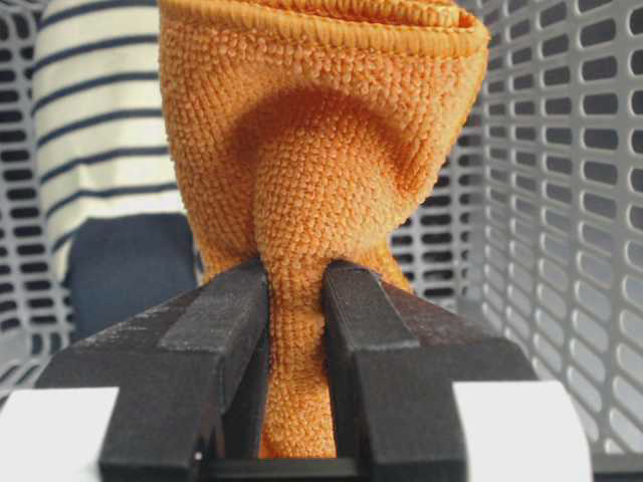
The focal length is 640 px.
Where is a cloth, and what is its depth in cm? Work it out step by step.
Location: (131, 261)
Edge pixels: (68, 280), (193, 269)
Size in the image = √((193 − 68)² + (280 − 269)²) = 125 px
Real size ≈ 7.5 cm
Depth = focal length × real size ÷ size in the image = 640 × 7.5 ÷ 125 = 38.4 cm
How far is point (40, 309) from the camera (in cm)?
45.0
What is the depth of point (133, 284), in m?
0.383
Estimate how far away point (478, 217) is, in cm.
44.4
